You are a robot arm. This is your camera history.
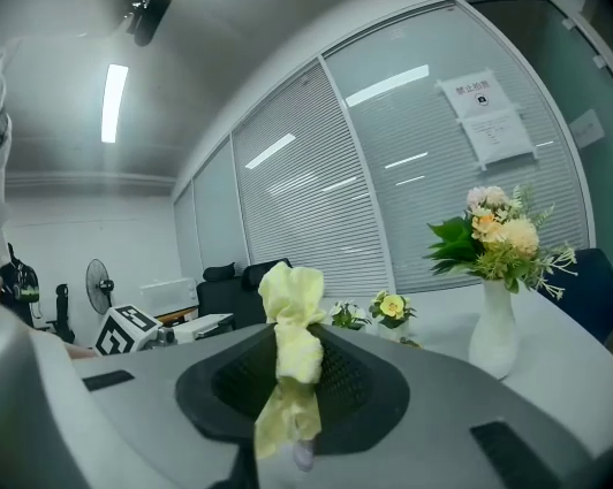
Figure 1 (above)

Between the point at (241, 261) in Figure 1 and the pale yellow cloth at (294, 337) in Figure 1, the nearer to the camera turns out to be the pale yellow cloth at (294, 337) in Figure 1.
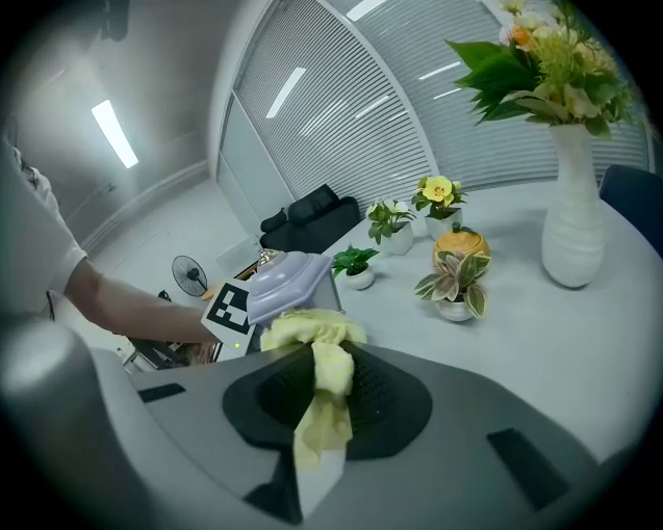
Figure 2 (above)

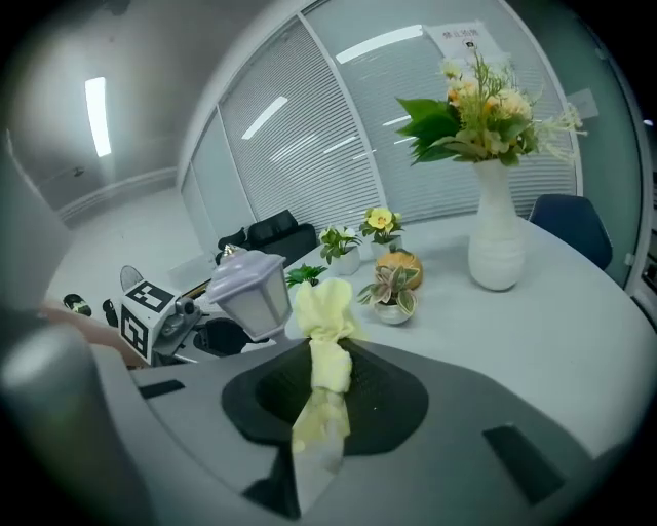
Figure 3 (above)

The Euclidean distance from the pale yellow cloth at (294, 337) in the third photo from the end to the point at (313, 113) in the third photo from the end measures 1.32 metres.
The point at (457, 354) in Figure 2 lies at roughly 0.14 metres from the camera.
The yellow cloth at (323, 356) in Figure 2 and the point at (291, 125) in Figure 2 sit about 1.33 metres from each other.
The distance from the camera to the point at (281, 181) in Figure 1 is 1.22 metres.
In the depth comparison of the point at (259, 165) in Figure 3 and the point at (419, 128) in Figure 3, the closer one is the point at (419, 128) in Figure 3.
